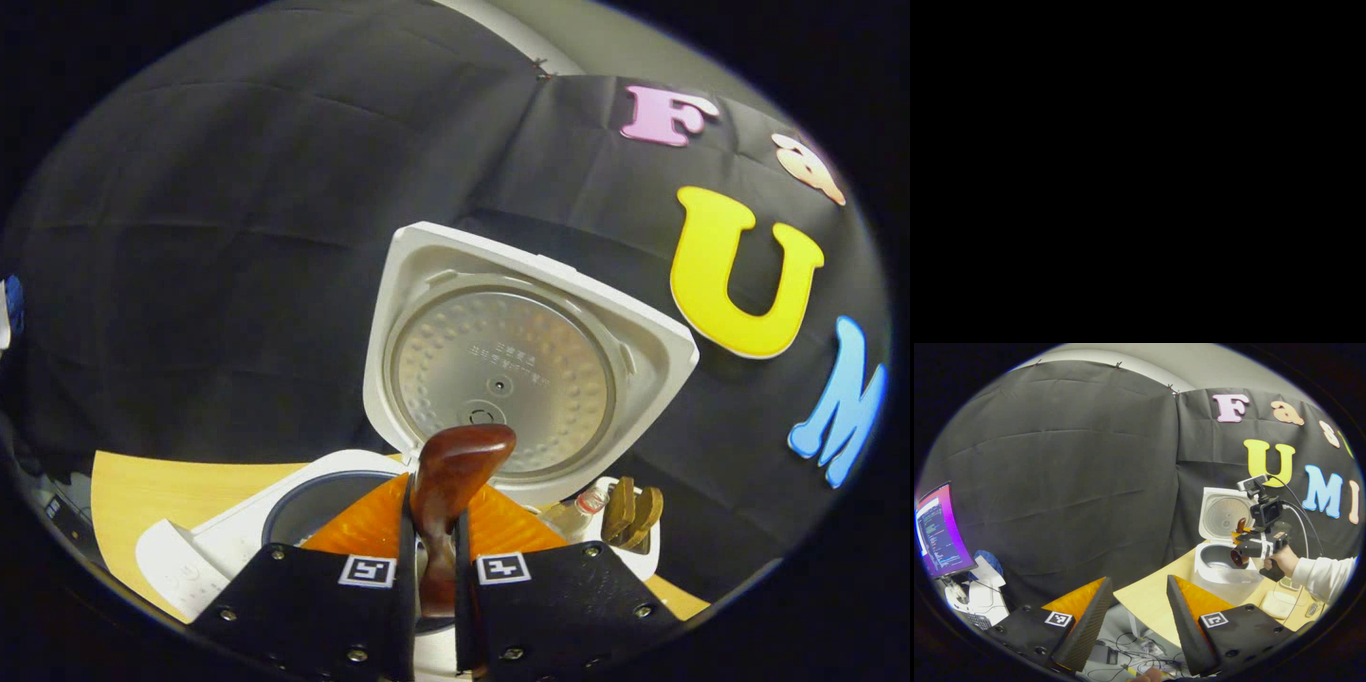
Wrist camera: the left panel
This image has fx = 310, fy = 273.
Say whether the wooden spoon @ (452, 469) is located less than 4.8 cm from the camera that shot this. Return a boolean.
false
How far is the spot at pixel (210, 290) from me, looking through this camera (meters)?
approximately 0.599 m
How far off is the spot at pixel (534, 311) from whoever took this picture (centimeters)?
approximately 19.3 cm
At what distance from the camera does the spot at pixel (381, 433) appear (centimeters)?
approximately 26.6 cm
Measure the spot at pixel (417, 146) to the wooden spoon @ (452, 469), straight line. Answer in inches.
approximately 33.2 in
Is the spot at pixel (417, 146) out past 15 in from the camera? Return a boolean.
true
